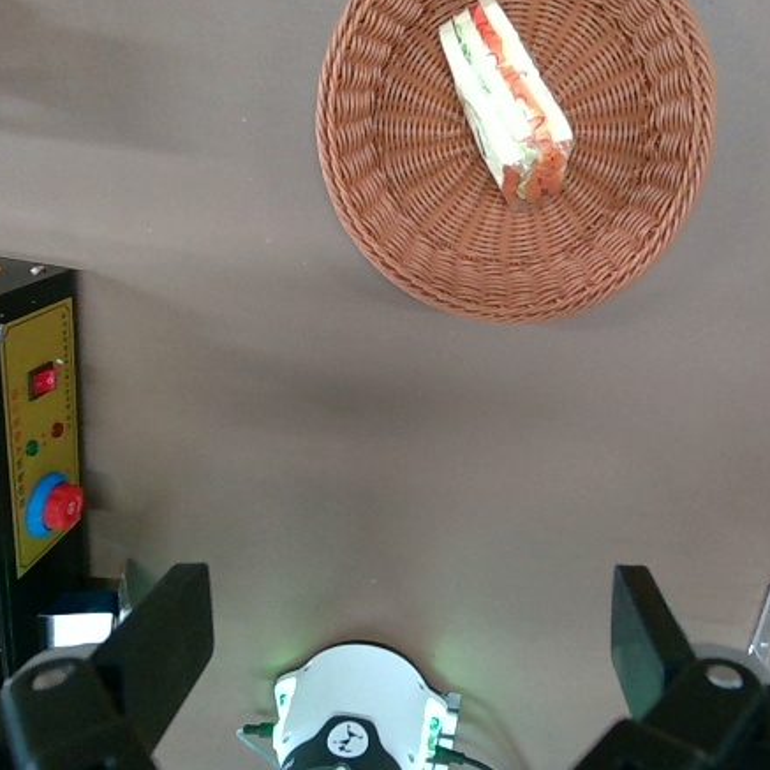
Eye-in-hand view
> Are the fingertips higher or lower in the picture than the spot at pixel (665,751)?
higher
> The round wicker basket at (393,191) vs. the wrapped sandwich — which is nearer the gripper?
the wrapped sandwich
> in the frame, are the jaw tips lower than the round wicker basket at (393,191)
yes
